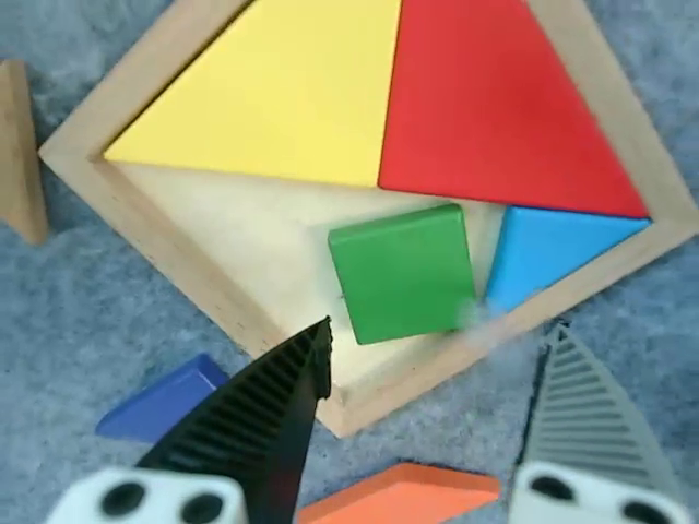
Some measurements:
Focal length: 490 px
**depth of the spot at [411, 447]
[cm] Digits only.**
16.9

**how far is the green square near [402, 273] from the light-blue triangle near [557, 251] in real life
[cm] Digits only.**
4.0

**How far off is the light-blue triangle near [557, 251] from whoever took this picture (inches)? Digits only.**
5.0

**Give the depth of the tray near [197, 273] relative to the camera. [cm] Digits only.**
13.9

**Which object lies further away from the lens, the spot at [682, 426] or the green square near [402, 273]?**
spot at [682, 426]

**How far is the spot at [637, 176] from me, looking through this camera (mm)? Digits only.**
119

